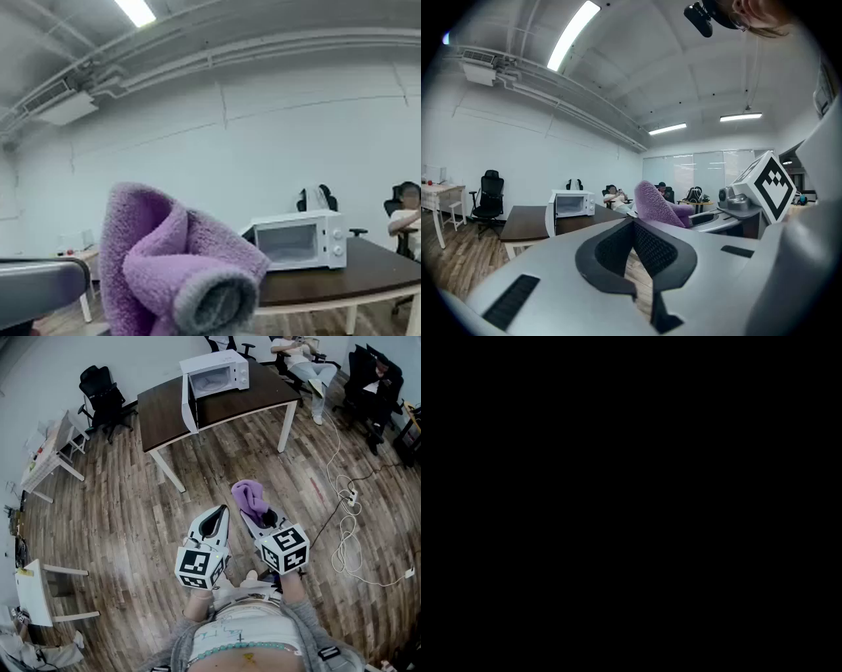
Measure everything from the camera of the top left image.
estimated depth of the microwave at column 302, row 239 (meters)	1.20
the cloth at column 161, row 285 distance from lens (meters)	0.06
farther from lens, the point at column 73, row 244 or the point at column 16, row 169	point at column 16, row 169
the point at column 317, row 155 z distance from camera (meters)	2.69
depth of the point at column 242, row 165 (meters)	2.85
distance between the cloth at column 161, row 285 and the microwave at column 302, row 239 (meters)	1.32
